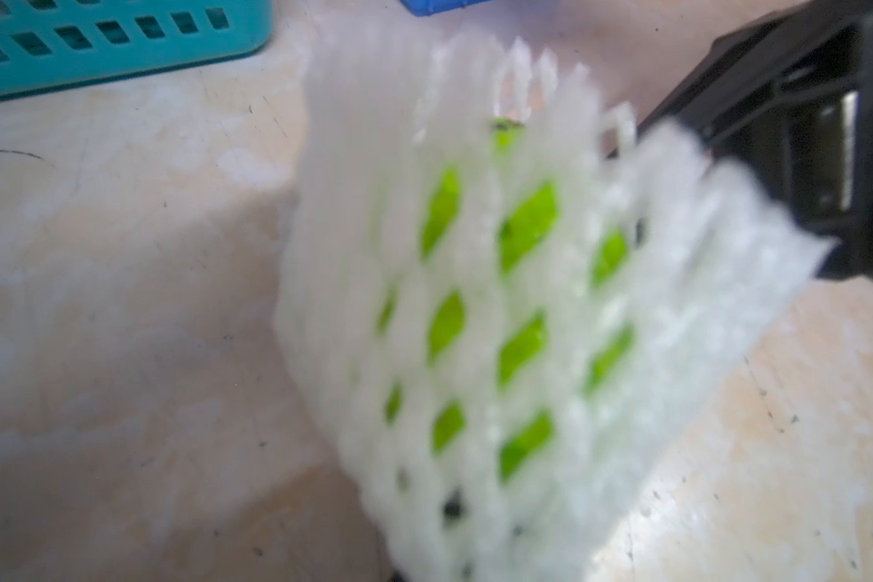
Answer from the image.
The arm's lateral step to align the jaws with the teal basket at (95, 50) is 131 millimeters to the left.
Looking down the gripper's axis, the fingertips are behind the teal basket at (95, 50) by 73 millimeters.
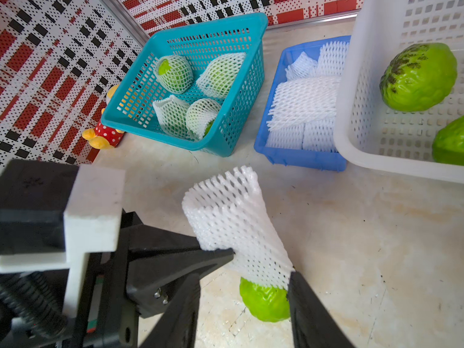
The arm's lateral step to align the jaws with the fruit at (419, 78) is 204 millimeters to the right.
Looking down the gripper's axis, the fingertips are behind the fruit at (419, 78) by 195 millimeters.
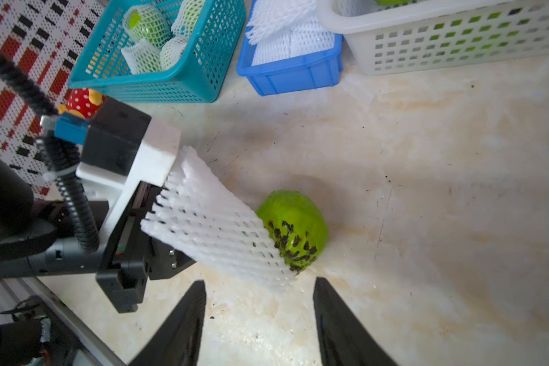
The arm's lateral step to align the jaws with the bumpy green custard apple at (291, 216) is 31 millimeters to the right.
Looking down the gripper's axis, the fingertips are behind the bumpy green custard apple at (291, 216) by 92 millimeters.
